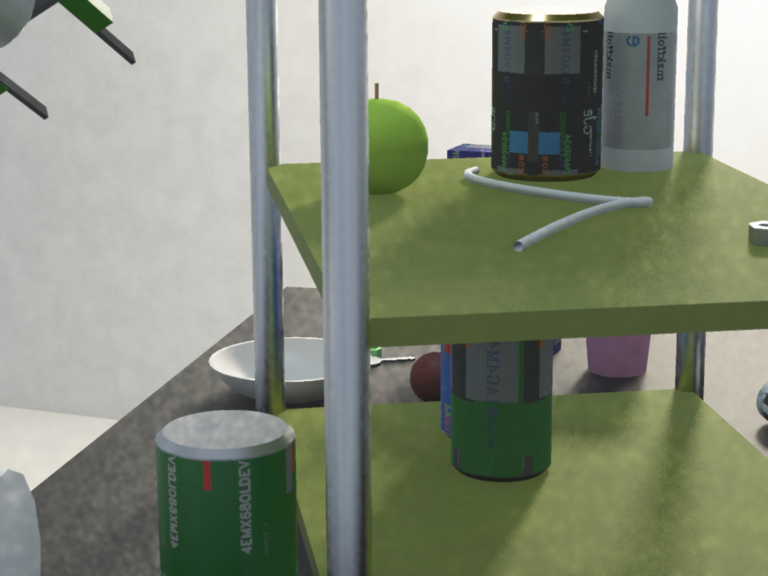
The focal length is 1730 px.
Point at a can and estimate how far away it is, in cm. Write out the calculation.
Position in the image: (502, 409)
Edges: (451, 410), (551, 410)
Size in the image = 551 - 451 = 100 px
True size ≈ 6.5 cm
Distance = focal length · true size / size in the image = 1730 · 6.5 / 100 = 112.5 cm
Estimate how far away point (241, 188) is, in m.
3.809
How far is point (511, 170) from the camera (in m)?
1.150
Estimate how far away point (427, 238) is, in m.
0.974
